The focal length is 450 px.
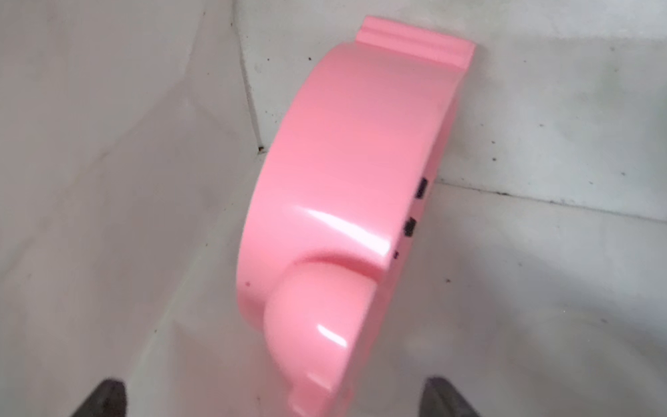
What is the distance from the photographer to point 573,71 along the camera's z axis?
0.167 m

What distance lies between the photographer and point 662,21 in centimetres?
14.6

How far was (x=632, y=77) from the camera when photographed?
0.163 meters

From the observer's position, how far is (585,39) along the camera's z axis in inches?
6.22
